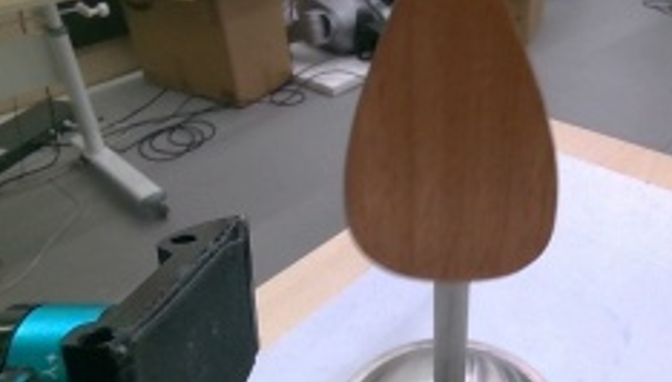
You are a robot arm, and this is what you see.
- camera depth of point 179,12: 7.4 feet
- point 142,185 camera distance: 5.9 feet
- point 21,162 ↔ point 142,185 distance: 1.8 feet
